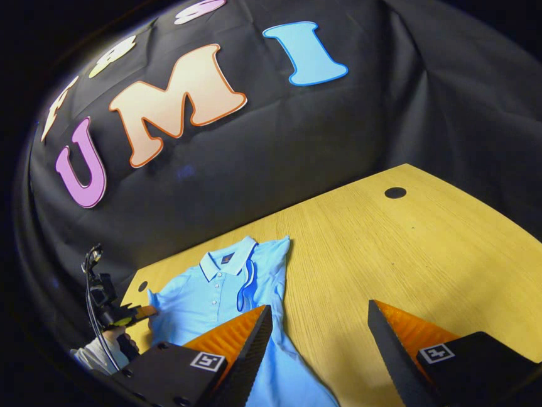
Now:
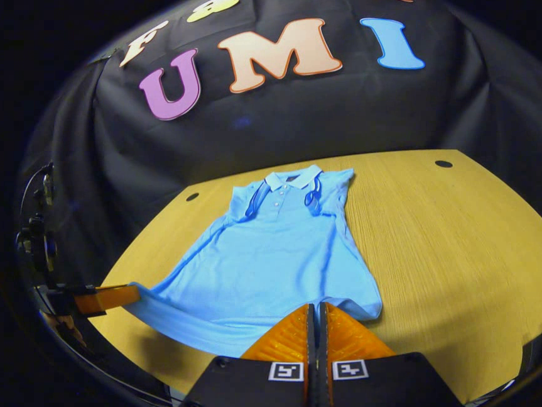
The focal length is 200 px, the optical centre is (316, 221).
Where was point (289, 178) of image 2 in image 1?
[224, 258]
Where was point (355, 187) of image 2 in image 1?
[294, 263]
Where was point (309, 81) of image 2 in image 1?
[214, 131]
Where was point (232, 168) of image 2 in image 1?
[169, 247]
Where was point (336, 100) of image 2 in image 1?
[249, 147]
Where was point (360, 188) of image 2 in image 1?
[300, 263]
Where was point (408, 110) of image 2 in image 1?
[339, 134]
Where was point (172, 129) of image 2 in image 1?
[97, 217]
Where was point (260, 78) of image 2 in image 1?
[157, 142]
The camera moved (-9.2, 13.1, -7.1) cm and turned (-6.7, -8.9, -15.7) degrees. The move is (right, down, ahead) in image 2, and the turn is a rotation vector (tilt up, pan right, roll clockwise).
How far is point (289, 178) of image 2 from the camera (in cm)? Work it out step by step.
In image 1: (224, 258)
Lens distortion: too large to triangulate
Depth by eye ≈ 55.5 cm
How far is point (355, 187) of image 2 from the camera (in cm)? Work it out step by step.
In image 1: (294, 263)
Lens distortion: too large to triangulate
Depth by eye ≈ 46.3 cm
